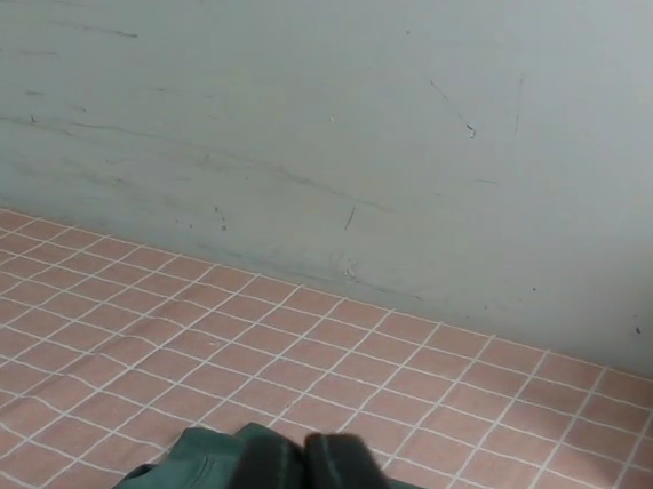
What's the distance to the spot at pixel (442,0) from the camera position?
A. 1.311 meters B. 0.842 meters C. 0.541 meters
B
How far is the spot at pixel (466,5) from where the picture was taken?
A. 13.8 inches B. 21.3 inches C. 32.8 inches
C
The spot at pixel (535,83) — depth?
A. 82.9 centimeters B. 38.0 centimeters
A
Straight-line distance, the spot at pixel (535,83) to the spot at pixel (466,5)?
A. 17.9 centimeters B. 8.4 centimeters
B
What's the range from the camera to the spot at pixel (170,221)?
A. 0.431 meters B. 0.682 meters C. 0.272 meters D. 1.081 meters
D
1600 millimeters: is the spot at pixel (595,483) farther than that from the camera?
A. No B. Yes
A
